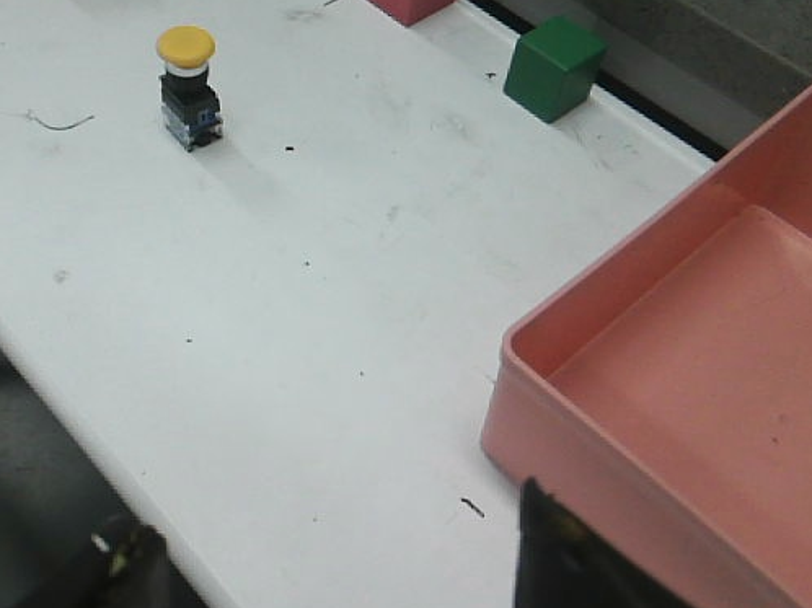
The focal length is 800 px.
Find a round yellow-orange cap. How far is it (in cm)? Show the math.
Pixel: (183, 46)
Edge pixels: (157, 47), (214, 47)
Apparent size = 214 - 157 = 57 px
True size ≈ 3.6 cm
Depth = focal length × true size / apparent size = 800 × 3.6 / 57 = 50.5 cm
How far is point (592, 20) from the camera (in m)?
0.612
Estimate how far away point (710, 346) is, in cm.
50.1
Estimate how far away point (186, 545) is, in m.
0.419
